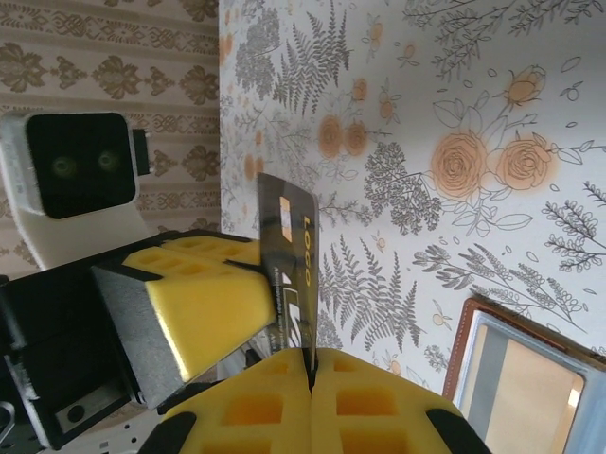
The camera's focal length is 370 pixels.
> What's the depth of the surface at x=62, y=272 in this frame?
5.5 inches
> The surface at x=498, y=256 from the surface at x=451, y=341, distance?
2.7 inches
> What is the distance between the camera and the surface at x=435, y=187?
9.6 inches
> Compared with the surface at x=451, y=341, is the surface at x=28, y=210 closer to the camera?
Yes
